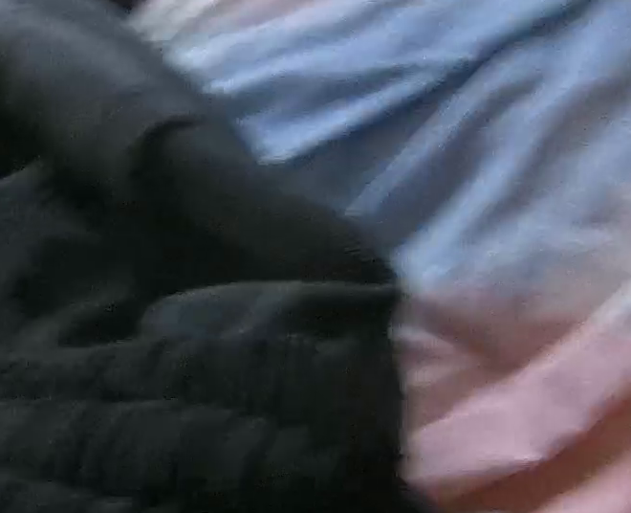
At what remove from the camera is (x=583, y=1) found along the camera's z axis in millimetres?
296

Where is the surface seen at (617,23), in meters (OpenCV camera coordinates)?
(0.132, -0.102, 0.278)

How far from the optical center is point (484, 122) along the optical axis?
27.7 centimetres

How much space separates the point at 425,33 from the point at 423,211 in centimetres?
11.0

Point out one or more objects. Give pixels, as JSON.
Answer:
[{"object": "blue band", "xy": [573, 91]}]

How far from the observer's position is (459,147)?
0.900 feet

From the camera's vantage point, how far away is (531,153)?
25.6 centimetres

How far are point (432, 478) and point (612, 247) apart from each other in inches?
3.68

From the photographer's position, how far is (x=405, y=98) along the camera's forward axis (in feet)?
1.00

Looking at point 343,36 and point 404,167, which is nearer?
point 404,167

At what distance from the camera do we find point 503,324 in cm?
21.8

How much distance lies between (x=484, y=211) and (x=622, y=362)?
82 millimetres

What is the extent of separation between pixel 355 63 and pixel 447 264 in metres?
0.14

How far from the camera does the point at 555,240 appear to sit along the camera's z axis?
8.99 inches

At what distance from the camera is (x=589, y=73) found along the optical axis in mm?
268

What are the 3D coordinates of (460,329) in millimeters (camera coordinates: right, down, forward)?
(46, 23, 224)

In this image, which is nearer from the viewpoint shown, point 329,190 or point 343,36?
point 329,190
